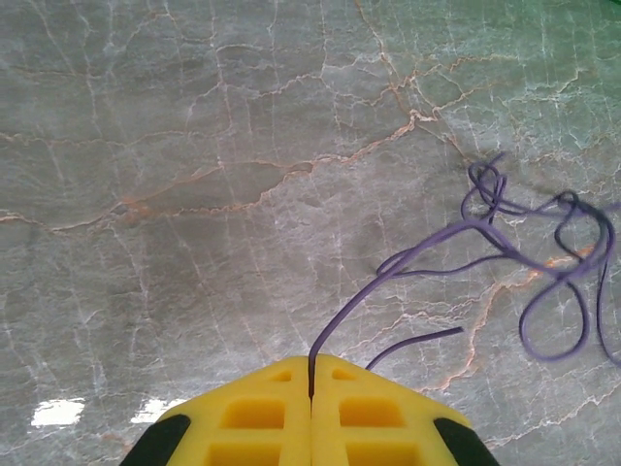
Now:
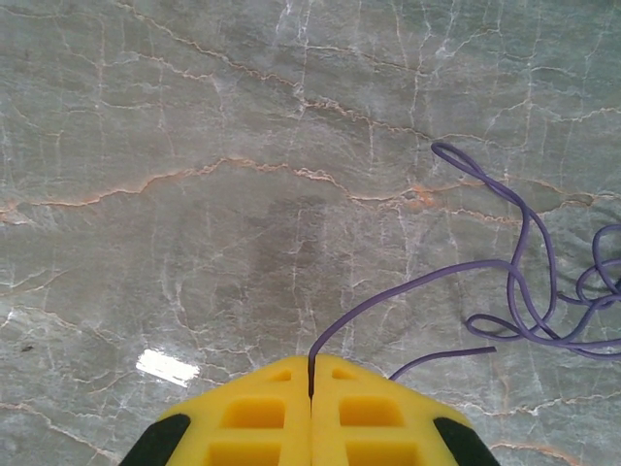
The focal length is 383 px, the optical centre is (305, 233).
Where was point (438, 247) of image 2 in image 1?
[168, 254]
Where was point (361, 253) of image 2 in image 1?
[83, 286]
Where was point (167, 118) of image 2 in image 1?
out of view
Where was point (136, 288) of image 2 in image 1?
out of view
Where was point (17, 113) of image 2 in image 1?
out of view
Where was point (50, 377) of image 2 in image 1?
out of view
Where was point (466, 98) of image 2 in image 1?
[153, 93]
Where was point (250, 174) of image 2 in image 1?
out of view
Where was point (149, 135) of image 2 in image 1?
out of view
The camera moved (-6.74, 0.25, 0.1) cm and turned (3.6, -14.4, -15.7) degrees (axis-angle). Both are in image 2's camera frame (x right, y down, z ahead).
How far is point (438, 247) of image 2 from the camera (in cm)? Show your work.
Same point in image 1: (168, 254)
Lens distortion: small
Without the rotation = (168, 254) rotated by (-3.6, 14.4, 15.7) degrees = (265, 253)
Shift in x = 265 − 438 = -173 px
Pixels from centre = 265 − 305 = -40 px
Depth = (focal length × move right − pixels from centre × move ahead) / shift = (383 × (-6.74) − (-40) × 0.1) / (-173) = (-2581.42 − (-4)) / (-173) = -2577.42 / (-173) = 14.9 cm
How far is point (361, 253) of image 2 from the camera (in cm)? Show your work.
Same point in image 1: (83, 286)
Lens distortion: small
Without the rotation = (83, 286) rotated by (-3.6, 14.4, 15.7) degrees = (187, 260)
Shift in x = 187 − 361 = -174 px
Pixels from centre = 187 − 305 = -118 px
Depth = (focal length × move right − pixels from centre × move ahead) / shift = (383 × (-6.74) − (-118) × 0.1) / (-174) = (-2581.42 − (-11.8)) / (-174) = -2569.62 / (-174) = 14.8 cm
